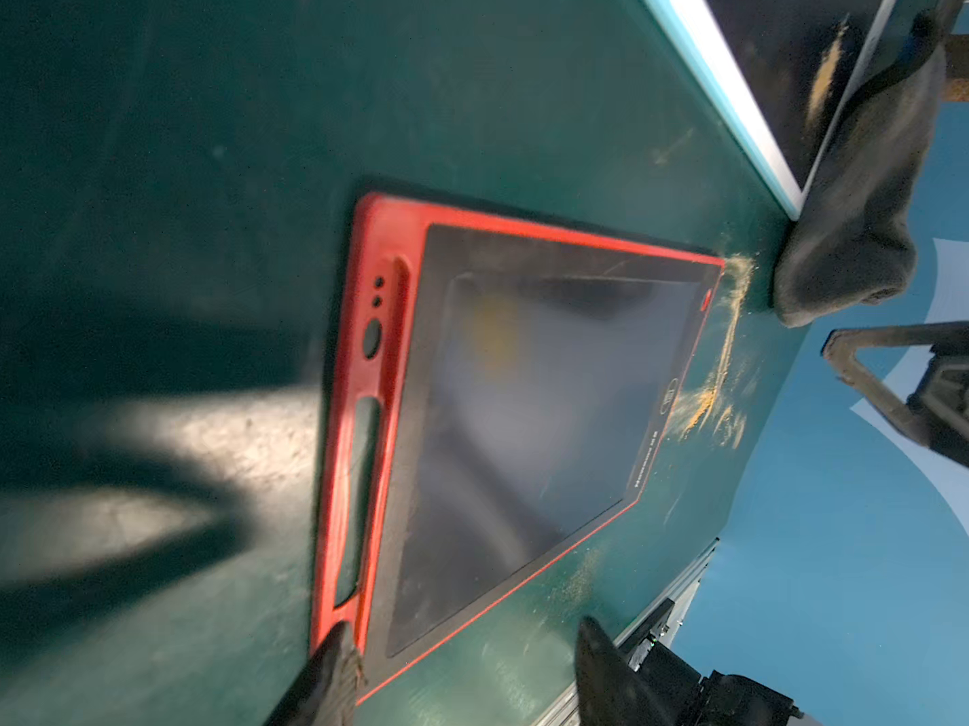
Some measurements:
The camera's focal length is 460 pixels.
<question>Is the tablet at pixel (x=517, y=332) still farther away than 100 millimetres along the line the tool tip is pointing? Write 1 for yes and 0 for no.</question>
<answer>0</answer>
<question>I need to center on the grey cloth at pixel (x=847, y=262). Shift left or right?</question>
<answer>right</answer>
<question>How much do I need to move up or down, in my own frame, to center the gripper on the tablet at pixel (x=517, y=332)?</question>
<answer>Estimate: 34 millimetres up.</answer>
<question>Which way is the tablet at pixel (x=517, y=332), left or right of the gripper jaws?</question>
<answer>From what I can see, right.</answer>
